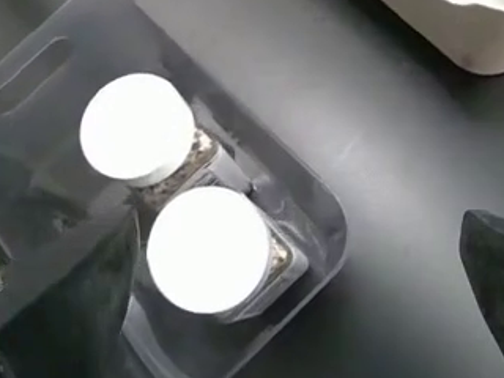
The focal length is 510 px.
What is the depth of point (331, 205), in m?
0.286
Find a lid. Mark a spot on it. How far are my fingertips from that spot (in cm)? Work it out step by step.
Where the fingertips would meet: at (302, 225), depth ≈ 10.9 cm
Lid: at (210, 241), depth ≈ 18.2 cm
Ahead = object depth - fingertip depth = 18.2 - 10.9 = 7.3 cm
Right of the fingertips ≈ -2.6 cm
Down from the fingertips ≈ 1.8 cm
Distance = sqrt(ahead^2 + right^2 + down^2) = sqrt(7.3^2 + (-2.6)^2 + 1.8^2) = 8.0 cm
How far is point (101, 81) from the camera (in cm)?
31.8
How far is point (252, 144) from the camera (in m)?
0.308
